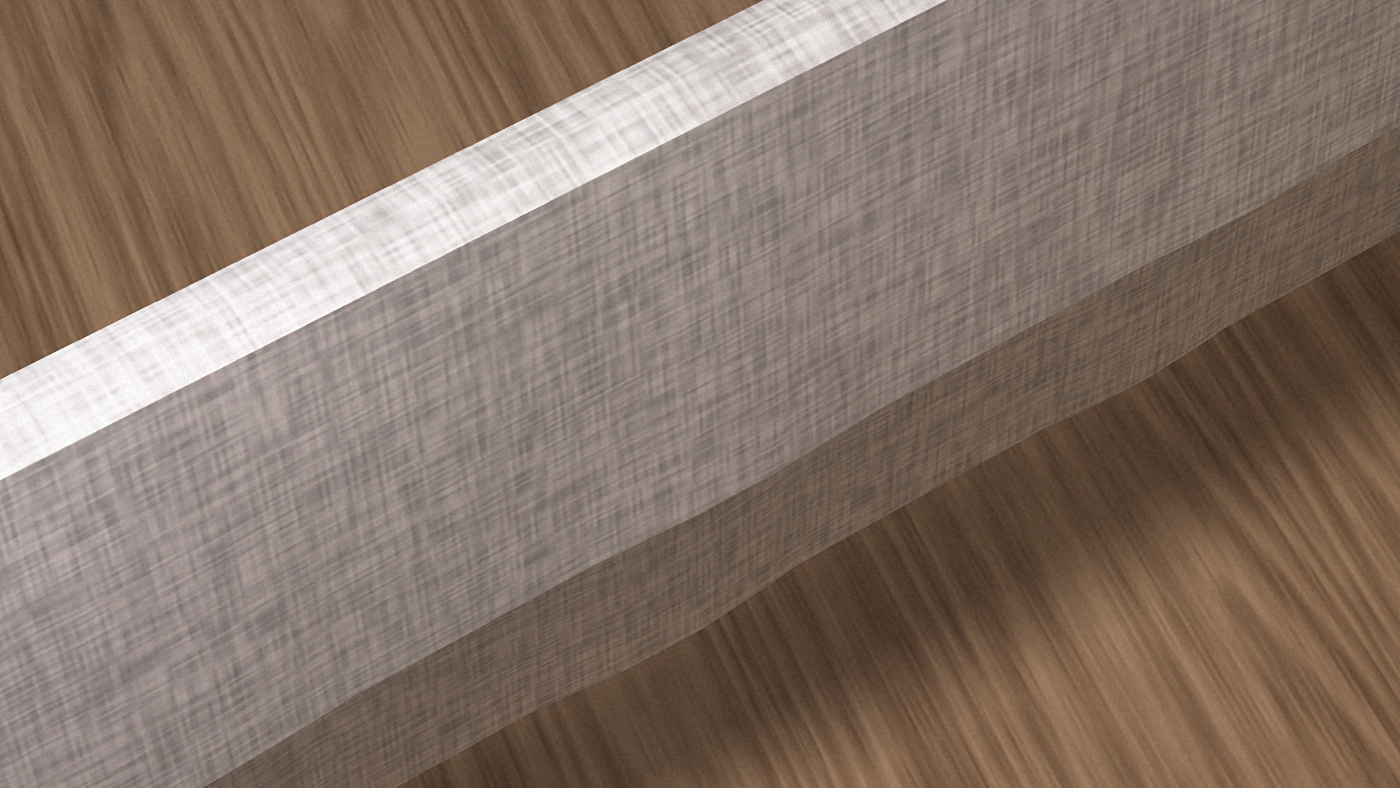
range to the spot at (95, 3): 37.8 inches
further back: the spot at (970, 614) or the spot at (1107, 22): the spot at (970, 614)
3D dist the spot at (601, 217) to the spot at (95, 3): 16.0 inches
the spot at (1355, 215) camera depth: 31.0 inches
direct distance the spot at (1107, 22)–the spot at (925, 307): 2.5 inches
the spot at (970, 614) distance from the spot at (1398, 132): 5.9 inches
the spot at (925, 307) z-depth: 26.0 inches
nearer the camera, the spot at (1398, 132) or the spot at (601, 217): the spot at (601, 217)
